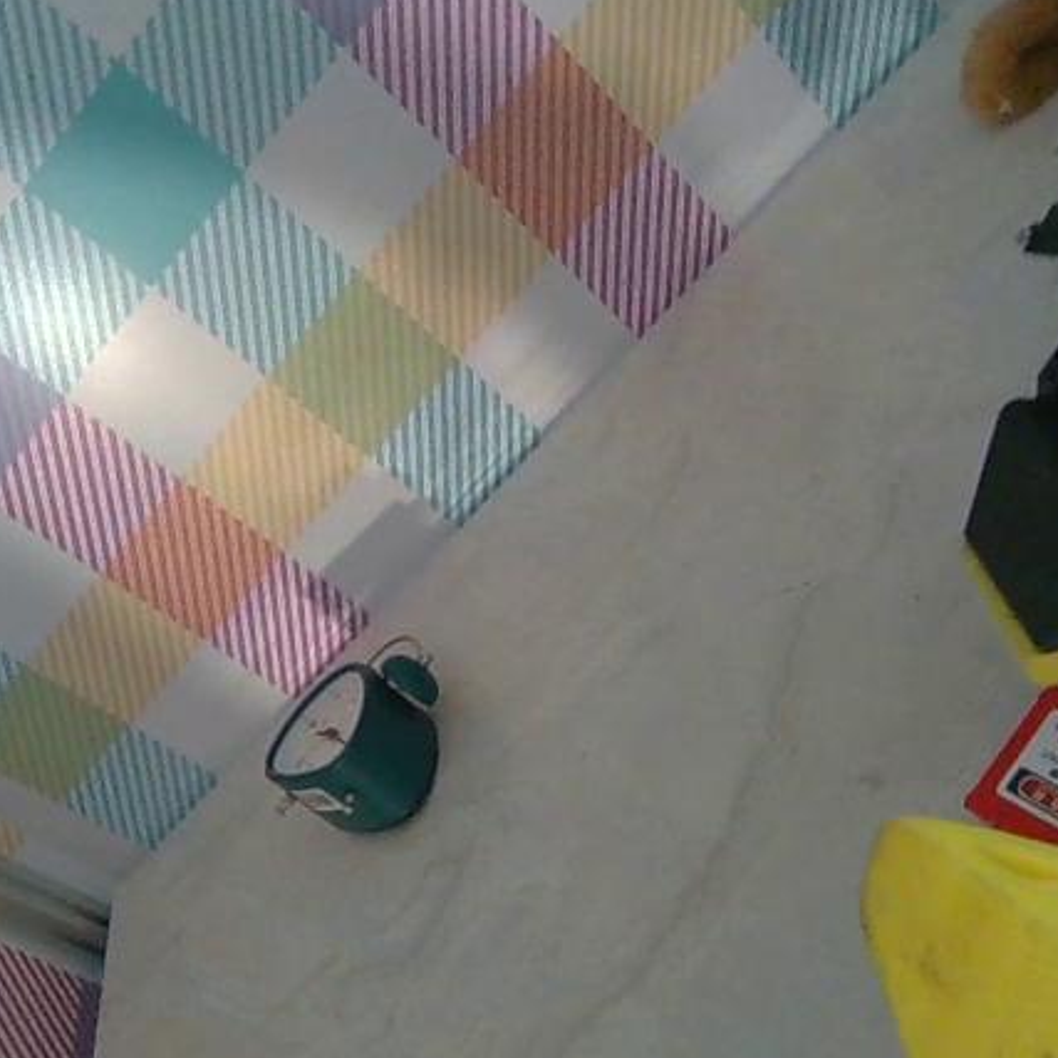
Operator: If a person described the alarm clock as being to the left of the teddy bear here, did they get it right?
Robot: yes
Operator: To nest the teddy bear onto the alarm clock, which horizontal direction must the teddy bear move as the camera sees it: left or right?
Robot: left
Operator: With y pointing up, when moving the mouse from the teddy bear to the alarm clock, is the vertical offset negative or positive?
Robot: negative
